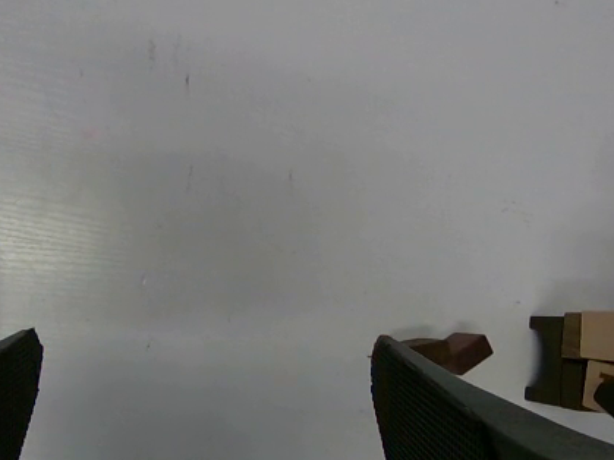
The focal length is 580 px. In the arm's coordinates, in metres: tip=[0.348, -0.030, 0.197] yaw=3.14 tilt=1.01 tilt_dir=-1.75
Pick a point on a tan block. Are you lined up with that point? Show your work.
Tan block: pixel (610, 336)
Going straight down, the gripper lands at: (130, 335)
Gap right in the picture: about 0.278 m
Gap up in the picture: about 0.001 m
Picture right, in the arm's axes = (cos(yaw), sin(yaw)) = (cos(3.14), sin(3.14)) = (-1.000, 0.002)
Picture up, in the arm's axes = (-sin(yaw), cos(yaw)) = (-0.002, -1.000)
Move = gap right * picture right + gap up * picture up = 0.278 * (-1.000, 0.002) + 0.001 * (-0.002, -1.000) = (-0.278, 0.000) m
Target = tip + move = (0.348, -0.030) + (-0.278, 0.000) = (0.070, -0.030) m
Length of the move = sqrt((-0.278)^2 + 0.000^2) = 0.278 m
Lined up (within 0.02 m)? 0.278 >= 0.02, so no
